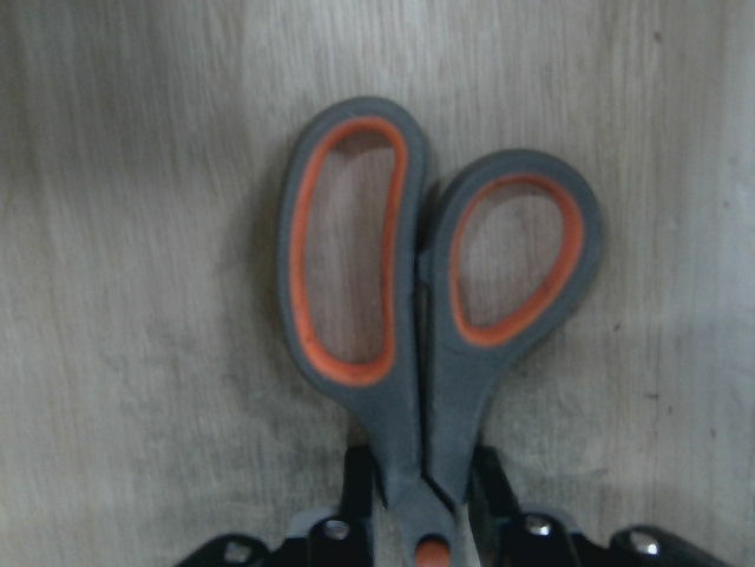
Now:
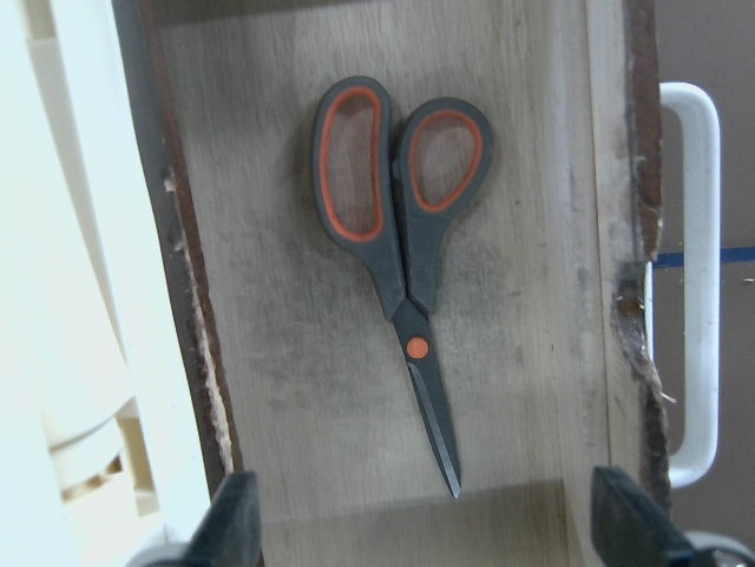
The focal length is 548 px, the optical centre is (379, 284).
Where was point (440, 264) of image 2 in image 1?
[481, 419]
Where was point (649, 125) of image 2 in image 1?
out of view
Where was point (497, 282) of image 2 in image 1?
[572, 451]
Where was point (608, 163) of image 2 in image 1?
out of view
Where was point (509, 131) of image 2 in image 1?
[614, 207]
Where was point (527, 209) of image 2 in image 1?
[632, 336]
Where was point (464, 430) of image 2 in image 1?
out of view
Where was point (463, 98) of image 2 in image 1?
[541, 146]
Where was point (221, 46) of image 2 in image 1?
[108, 28]
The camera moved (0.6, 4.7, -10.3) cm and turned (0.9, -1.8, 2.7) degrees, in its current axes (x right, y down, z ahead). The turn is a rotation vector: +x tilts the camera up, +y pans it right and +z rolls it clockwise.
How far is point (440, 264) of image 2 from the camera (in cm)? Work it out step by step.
In image 1: (481, 419)
Lens distortion: small
Without the rotation = (481, 419) rotated by (-0.9, 1.8, -2.7) degrees = (506, 424)
Disparity in y = 424 − 264 = 160 px
Pixels from centre = 424 − 284 = 140 px
Depth = (focal length × move down − pixels from centre × move ahead) / disparity = (548 × 4.7 − 140 × (-10.3)) / 160 = (2575.6 − (-1442)) / 160 = 4017.6 / 160 = 25.1 cm
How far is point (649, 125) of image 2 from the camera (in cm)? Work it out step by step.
In image 1: out of view, so can't triangulate
Estimated depth ≈ 17.4 cm
